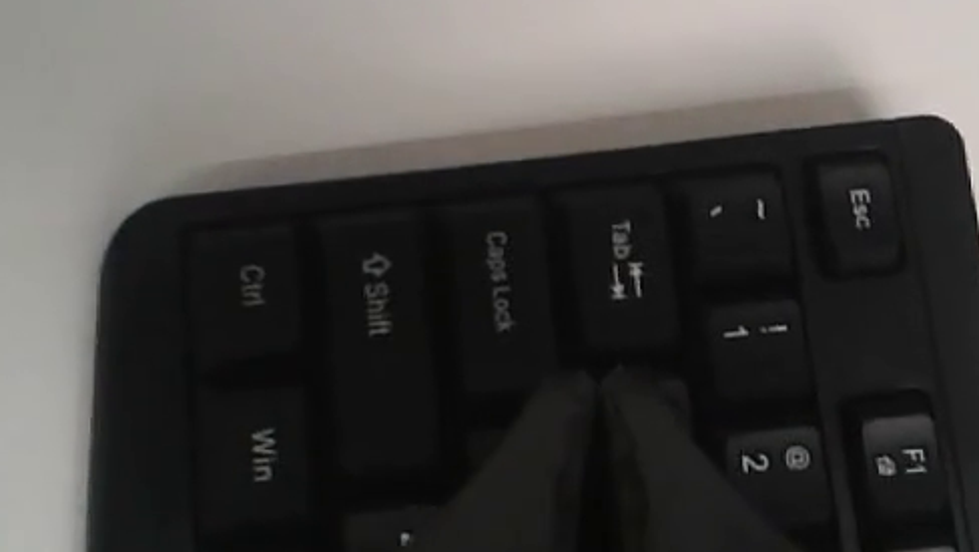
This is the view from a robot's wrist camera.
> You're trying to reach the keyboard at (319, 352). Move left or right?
Left.
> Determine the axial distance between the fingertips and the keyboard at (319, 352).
3.3 cm.
